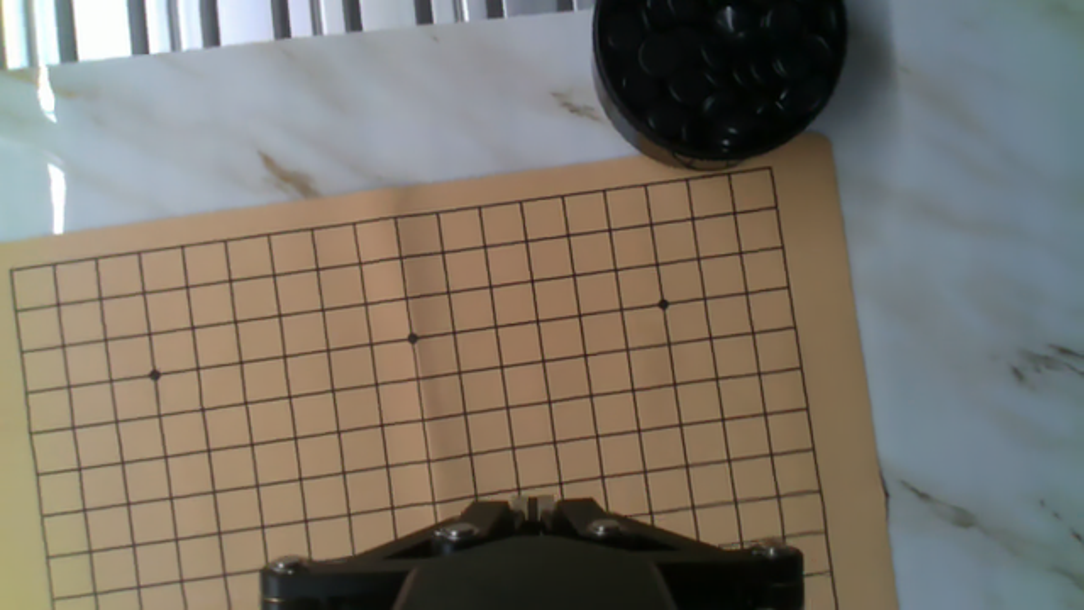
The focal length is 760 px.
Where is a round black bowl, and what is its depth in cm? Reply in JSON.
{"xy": [717, 68], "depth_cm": 39.6}
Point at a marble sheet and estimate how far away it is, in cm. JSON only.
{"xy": [261, 124], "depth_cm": 42.8}
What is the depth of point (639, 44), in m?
0.394
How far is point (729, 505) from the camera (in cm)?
42.7
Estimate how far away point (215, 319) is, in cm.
42.4
